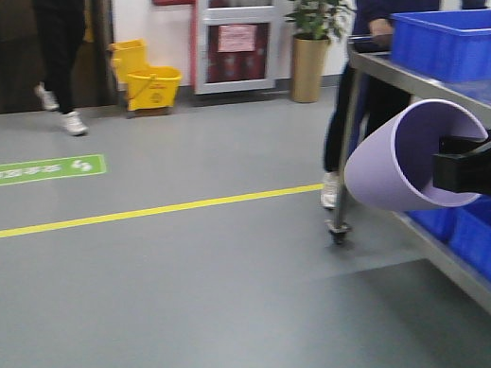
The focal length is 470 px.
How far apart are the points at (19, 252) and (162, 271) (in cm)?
67.3
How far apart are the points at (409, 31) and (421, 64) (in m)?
0.128
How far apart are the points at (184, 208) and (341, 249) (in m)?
0.798
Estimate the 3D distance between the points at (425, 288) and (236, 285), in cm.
77.1
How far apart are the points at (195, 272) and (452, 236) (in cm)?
97.4
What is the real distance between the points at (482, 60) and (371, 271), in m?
0.958
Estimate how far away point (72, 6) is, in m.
3.283
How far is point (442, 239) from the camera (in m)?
1.536
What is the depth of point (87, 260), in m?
2.061
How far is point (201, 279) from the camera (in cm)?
187.8
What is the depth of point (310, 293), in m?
1.896
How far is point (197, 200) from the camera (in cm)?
245.5
